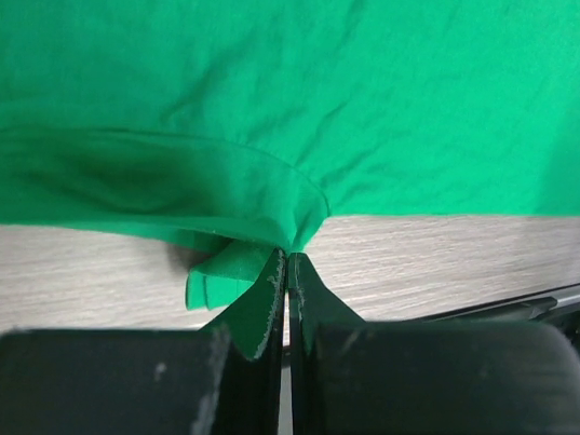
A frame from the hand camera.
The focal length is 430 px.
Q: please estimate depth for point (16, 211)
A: 18.6 cm
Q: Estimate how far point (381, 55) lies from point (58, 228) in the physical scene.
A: 18.9 cm
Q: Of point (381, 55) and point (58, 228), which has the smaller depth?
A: point (58, 228)
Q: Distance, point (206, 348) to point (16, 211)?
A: 19.0 cm
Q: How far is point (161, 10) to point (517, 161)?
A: 28.0 cm
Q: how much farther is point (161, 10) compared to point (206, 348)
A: 14.4 cm
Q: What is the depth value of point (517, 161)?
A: 32.6 cm
